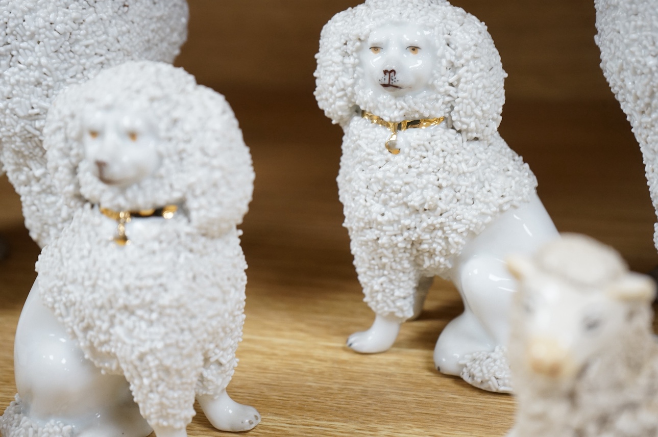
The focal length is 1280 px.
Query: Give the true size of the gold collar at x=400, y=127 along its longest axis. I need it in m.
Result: That's around 0.020 m.
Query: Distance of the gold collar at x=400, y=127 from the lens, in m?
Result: About 0.309 m.
